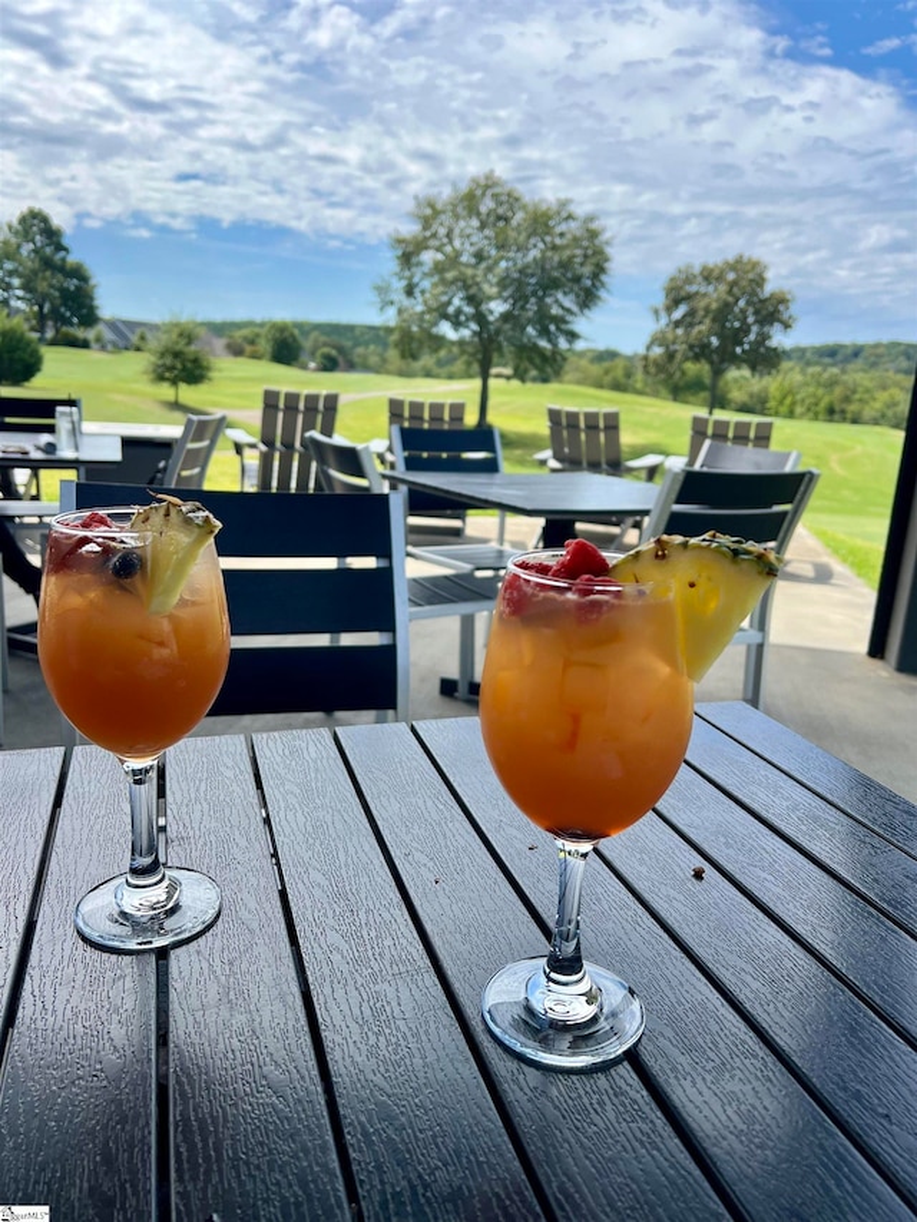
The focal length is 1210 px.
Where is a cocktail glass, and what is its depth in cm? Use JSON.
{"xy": [579, 780], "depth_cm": 45.9}
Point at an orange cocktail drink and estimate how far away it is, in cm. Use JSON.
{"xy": [138, 685], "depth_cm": 50.1}
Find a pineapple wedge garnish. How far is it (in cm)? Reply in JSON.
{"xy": [704, 586], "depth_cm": 45.6}
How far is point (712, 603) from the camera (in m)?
0.457
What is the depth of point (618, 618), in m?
0.449
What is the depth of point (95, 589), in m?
0.491
